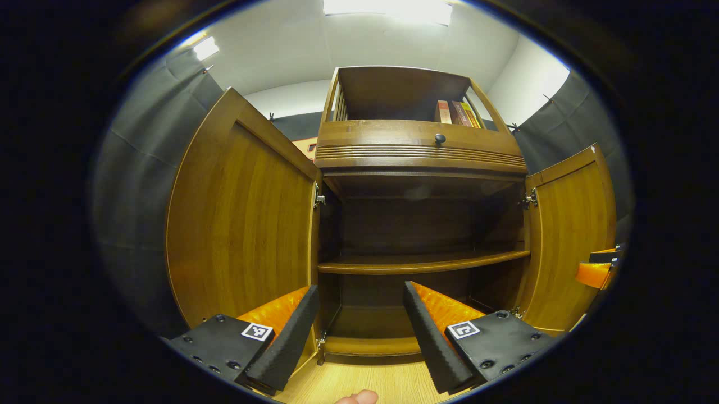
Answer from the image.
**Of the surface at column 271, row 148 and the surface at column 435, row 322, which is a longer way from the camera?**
The surface at column 271, row 148

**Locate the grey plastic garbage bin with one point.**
No grey plastic garbage bin in view

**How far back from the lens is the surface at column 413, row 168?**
Approx. 0.352 metres

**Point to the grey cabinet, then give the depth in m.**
Can't see any grey cabinet

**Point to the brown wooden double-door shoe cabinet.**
column 421, row 224

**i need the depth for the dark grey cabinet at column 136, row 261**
Not visible

